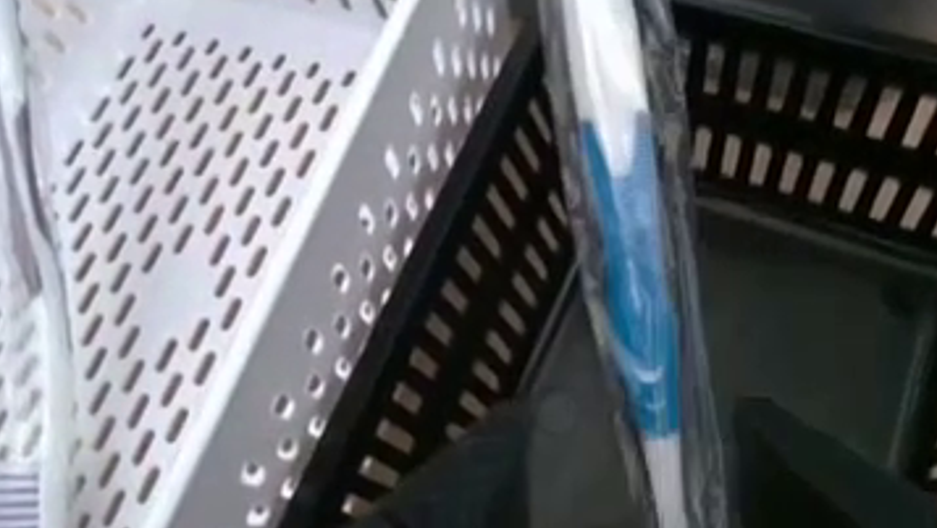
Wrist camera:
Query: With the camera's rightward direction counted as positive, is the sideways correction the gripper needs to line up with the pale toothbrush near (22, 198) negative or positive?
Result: Negative
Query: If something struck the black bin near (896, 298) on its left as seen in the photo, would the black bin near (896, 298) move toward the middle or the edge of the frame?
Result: The edge
